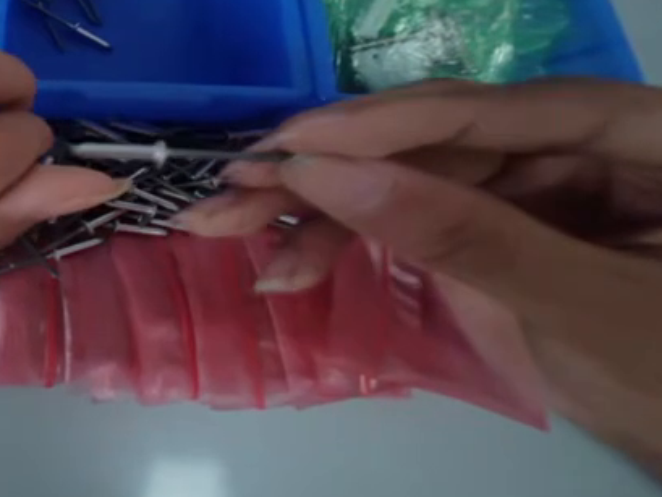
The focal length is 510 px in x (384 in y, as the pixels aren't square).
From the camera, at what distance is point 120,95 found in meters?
0.13

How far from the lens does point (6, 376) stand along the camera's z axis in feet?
0.47

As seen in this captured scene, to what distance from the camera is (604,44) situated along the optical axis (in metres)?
0.21

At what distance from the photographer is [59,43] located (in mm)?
167
